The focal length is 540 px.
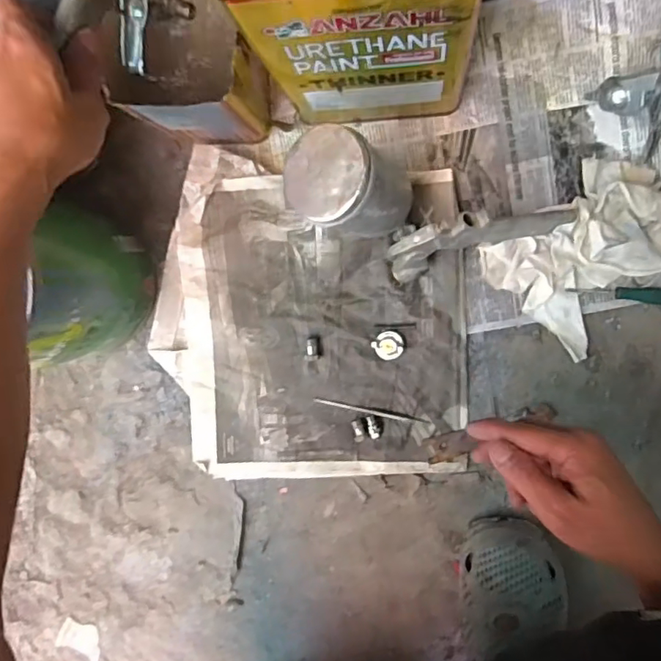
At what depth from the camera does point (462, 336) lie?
568 mm

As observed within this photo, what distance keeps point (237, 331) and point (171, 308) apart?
0.238ft

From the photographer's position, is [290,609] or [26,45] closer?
[26,45]

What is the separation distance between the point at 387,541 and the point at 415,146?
0.437 meters

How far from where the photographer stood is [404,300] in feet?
1.898

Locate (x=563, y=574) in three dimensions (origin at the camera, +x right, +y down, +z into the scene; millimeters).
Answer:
(250, 261, 553)

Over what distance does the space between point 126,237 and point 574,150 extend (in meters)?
0.473

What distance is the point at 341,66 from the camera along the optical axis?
1.410 ft

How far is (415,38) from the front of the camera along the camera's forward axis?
15.29 inches

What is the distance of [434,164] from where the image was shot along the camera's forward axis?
1.858 ft

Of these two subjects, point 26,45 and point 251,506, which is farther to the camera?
point 251,506

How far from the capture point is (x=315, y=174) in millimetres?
449

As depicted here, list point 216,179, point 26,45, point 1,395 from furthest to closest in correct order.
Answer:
point 216,179
point 26,45
point 1,395

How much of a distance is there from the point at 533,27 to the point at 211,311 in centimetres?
44.1

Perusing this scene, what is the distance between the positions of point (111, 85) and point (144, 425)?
35.5 centimetres

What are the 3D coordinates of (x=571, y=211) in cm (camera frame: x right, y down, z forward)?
(24.2, -11.9, 52.4)

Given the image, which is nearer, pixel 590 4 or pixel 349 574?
pixel 590 4

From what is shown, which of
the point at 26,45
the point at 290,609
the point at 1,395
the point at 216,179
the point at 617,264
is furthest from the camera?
the point at 290,609

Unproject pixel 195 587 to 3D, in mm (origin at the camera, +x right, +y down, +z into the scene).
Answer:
(-158, 304, 654)

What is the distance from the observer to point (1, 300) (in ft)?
1.021

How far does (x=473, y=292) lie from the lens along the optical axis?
567 millimetres

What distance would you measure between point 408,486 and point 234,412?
0.211m

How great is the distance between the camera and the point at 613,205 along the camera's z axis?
52.0cm
